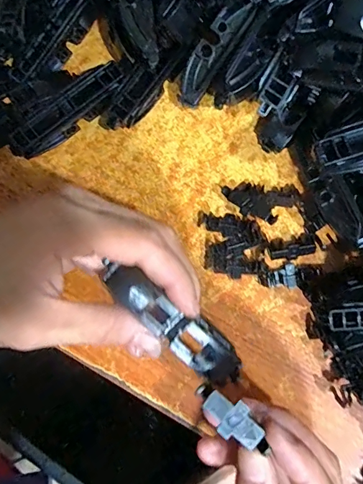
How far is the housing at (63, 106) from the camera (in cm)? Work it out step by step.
Opposite edges: (11, 151), (126, 67)
True size: about 8.6 cm
Apparent size = sqrt((126 - 11)^2 + (151 - 67)^2) = 142 px
Focal length: about 400 px
Depth = focal length * true size / apparent size = 400 * 8.6 / 142 = 24.2 cm
